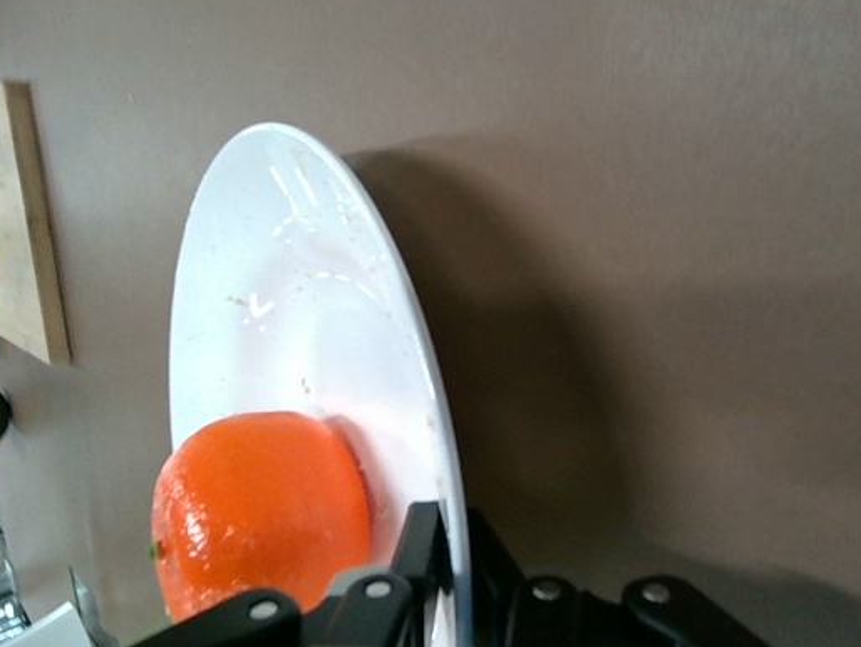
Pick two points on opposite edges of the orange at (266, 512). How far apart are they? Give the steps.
Real size ~ 6.1 cm
Endpoints: (153, 520), (367, 505)
Apparent size = sqrt((367 - 153)**2 + (520 - 505)**2) = 215 px
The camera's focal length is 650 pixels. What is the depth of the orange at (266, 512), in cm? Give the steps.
Depth = focal length * real size / apparent size = 650 * 6.1 / 215 = 18.4 cm
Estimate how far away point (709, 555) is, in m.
0.15
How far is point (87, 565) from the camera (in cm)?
65.2
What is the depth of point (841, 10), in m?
0.11
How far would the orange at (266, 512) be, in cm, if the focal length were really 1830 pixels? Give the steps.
Depth = focal length * real size / apparent size = 1830 * 6.1 / 215 = 51.9 cm
